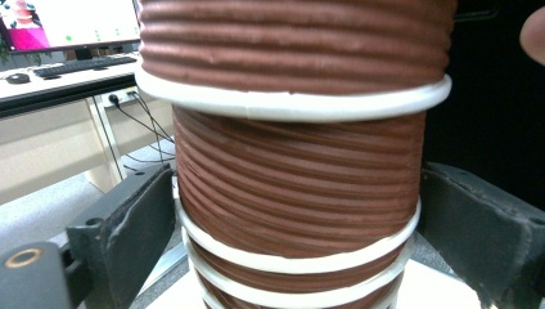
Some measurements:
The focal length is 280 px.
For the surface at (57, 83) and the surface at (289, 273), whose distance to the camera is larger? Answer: The surface at (57, 83).
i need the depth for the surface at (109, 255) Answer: Roughly 6.1 cm.
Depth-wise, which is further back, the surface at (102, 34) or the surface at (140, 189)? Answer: The surface at (102, 34).
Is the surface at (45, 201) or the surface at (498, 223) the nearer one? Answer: The surface at (498, 223).
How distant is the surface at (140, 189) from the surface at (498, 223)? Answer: Roughly 8.9 cm.
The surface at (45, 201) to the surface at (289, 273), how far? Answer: Roughly 207.6 cm.
